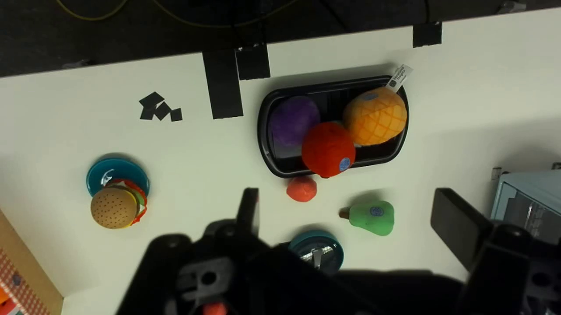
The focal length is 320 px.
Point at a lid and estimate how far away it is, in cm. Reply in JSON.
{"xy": [329, 256], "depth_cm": 63.4}
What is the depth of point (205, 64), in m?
0.49
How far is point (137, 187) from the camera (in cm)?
53.3
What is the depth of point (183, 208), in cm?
58.3
